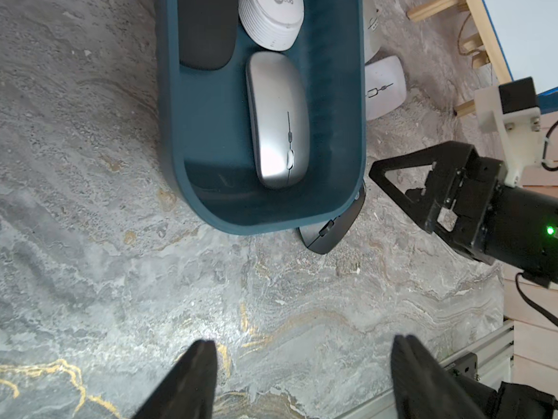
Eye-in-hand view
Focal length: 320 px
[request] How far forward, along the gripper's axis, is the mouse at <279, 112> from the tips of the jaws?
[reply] About 19.3 cm
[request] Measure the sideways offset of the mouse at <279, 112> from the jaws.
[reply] 2.1 cm left
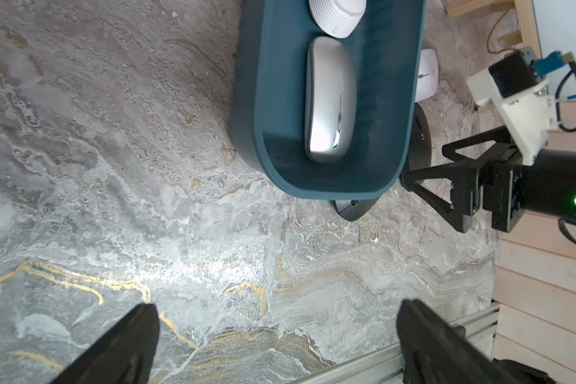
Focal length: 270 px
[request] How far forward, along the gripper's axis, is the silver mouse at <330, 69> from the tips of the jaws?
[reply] About 18.0 cm
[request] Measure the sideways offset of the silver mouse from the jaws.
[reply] 4.7 cm right
